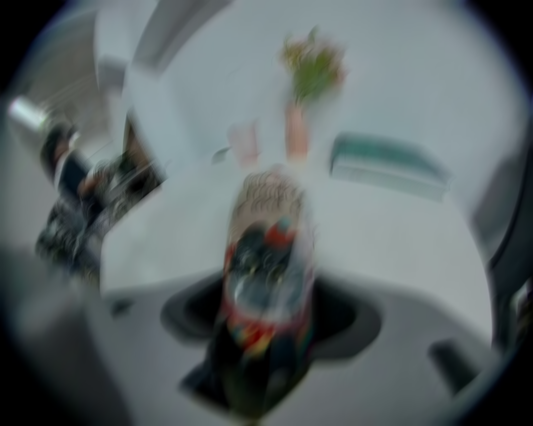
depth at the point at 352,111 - 24.0 centimeters
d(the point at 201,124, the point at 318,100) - 58.9 centimeters
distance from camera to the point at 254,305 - 6.8 centimeters
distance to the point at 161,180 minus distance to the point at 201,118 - 62.2 centimeters
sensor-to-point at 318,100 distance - 26.1 centimeters
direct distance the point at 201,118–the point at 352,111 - 65.6 centimeters
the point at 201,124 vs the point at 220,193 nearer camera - the point at 220,193
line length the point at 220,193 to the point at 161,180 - 142.9 centimeters
